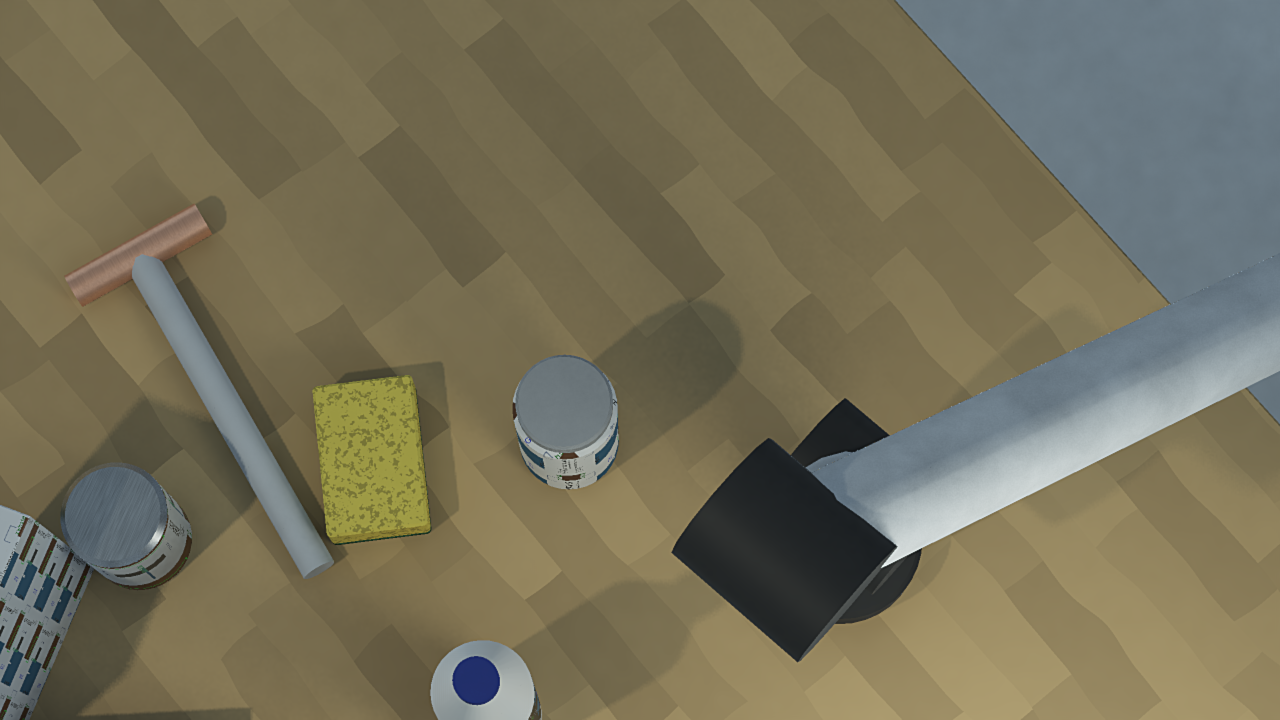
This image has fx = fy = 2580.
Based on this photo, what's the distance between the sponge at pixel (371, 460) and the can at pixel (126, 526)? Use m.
My estimate is 0.19m.

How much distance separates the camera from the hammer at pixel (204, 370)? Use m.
Looks like 1.89m.

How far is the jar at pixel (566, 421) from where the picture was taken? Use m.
About 1.77m from the camera.

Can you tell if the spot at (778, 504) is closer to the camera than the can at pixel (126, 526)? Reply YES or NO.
YES

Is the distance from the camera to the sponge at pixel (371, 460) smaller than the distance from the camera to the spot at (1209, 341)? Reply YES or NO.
NO

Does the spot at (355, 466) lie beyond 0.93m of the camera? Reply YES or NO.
YES

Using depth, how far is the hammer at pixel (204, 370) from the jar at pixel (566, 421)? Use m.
It comes to 0.30m.

